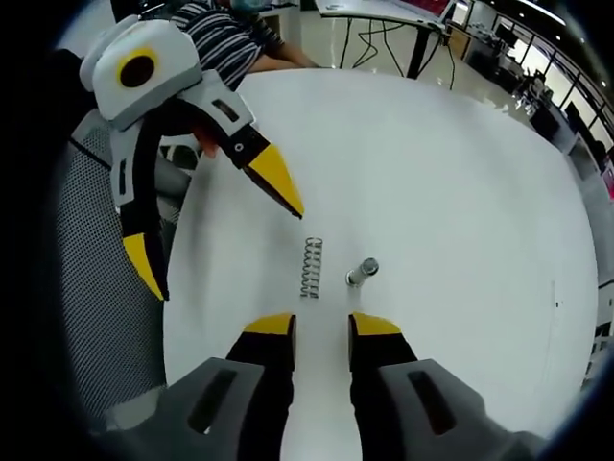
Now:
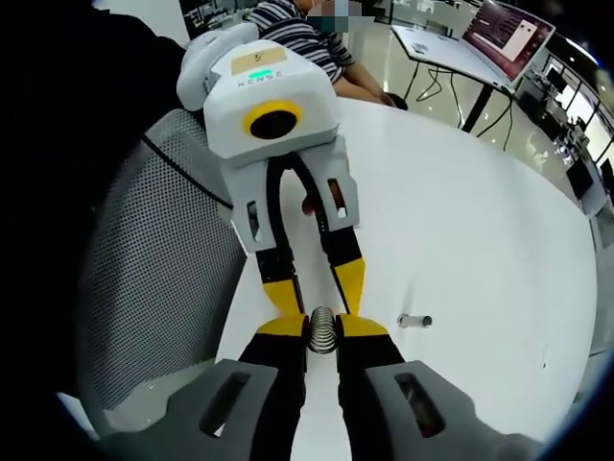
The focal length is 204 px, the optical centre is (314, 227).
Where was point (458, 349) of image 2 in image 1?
[442, 302]
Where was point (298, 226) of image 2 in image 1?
[219, 195]
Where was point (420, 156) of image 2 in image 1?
[349, 102]
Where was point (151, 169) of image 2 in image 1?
[78, 168]
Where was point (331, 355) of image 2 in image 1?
hidden
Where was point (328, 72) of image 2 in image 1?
[247, 51]
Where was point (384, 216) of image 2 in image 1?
[309, 164]
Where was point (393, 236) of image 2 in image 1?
[323, 182]
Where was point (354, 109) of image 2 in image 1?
[277, 79]
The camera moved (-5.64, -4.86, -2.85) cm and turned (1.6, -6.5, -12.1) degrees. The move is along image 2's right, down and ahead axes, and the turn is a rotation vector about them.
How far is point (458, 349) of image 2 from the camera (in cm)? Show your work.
In image 1: (442, 302)
Lens distortion: too large to triangulate
Estimated depth ~ 17.3 cm
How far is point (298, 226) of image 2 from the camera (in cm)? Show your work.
In image 1: (219, 195)
Lens distortion: too large to triangulate
Estimated depth ~ 25.7 cm
